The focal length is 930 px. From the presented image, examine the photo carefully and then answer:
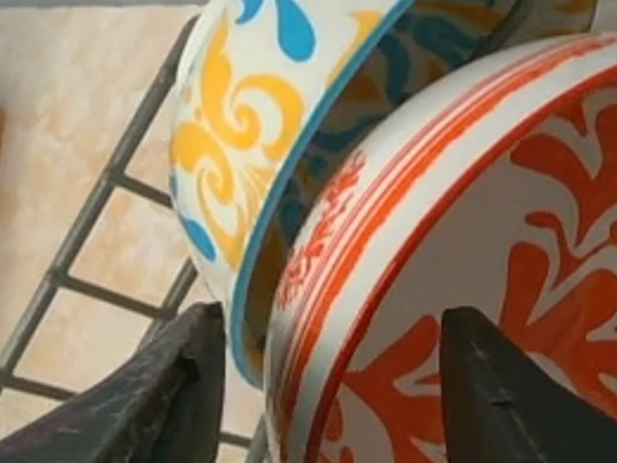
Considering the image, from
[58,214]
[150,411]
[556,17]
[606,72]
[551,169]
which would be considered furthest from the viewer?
[58,214]

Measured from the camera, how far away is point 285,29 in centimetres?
16.2

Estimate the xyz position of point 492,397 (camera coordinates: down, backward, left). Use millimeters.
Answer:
(18, -102, -20)

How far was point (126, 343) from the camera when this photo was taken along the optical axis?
0.368 metres

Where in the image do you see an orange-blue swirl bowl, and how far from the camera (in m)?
[312, 70], 0.152 m

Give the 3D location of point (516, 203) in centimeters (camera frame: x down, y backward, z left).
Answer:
(-0.6, -18.5, -4.2)

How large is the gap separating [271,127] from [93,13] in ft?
1.201

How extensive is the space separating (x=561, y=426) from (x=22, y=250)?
396mm

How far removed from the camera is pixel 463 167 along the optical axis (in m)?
0.122

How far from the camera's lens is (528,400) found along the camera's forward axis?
3.96 inches

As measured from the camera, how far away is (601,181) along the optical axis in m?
0.187

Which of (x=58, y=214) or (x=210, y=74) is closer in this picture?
(x=210, y=74)

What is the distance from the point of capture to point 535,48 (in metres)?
0.138

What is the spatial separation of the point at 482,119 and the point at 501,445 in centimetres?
5.0

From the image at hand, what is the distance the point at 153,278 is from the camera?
36.9 centimetres

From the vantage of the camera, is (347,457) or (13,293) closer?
(347,457)

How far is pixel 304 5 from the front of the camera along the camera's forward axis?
162 millimetres

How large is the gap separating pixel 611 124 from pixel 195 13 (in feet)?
0.905
